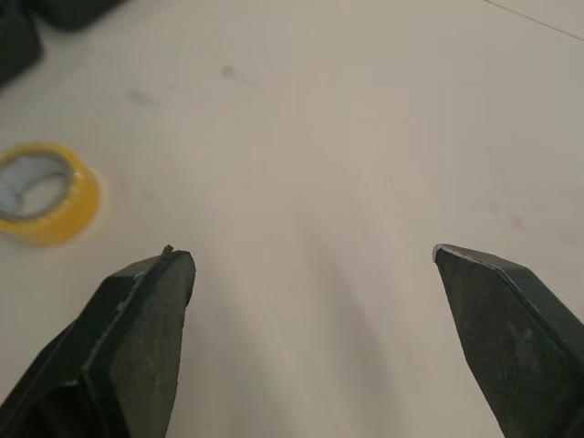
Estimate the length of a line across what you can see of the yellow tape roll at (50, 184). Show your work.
Actual span ≈ 5.1 cm
Opposite edges: (50, 143), (50, 244)
Span in the image = 244 - 143 = 101 px
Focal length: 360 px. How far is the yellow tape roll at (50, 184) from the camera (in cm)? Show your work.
Depth = focal length × actual span / span in the image = 360 × 5.1 / 101 = 18.2 cm
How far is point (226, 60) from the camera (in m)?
0.22
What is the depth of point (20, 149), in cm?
17.8
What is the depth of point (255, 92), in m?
0.21
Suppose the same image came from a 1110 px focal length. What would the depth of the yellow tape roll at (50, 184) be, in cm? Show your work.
Depth = focal length × actual span / span in the image = 1110 × 5.1 / 101 = 56.0 cm
